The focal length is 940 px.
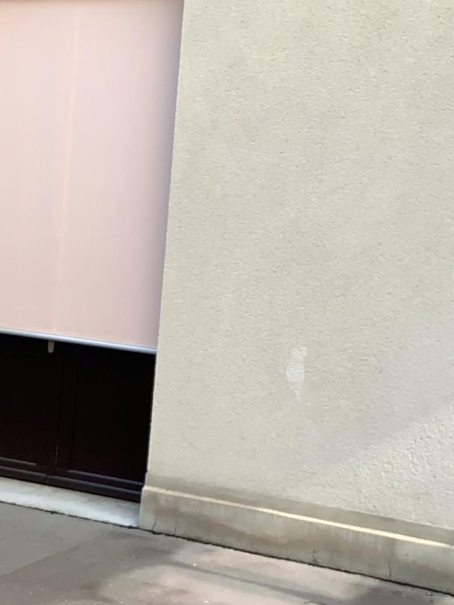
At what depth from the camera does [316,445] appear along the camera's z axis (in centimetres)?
479

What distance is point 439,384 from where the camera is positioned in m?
4.53

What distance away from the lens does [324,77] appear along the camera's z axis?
4.82m

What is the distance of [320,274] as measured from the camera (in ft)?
15.8

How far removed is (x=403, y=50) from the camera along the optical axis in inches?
183

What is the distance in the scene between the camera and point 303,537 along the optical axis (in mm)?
4789

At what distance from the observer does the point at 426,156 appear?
4587mm

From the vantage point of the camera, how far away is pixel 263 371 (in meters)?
4.94

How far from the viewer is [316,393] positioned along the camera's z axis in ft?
15.8
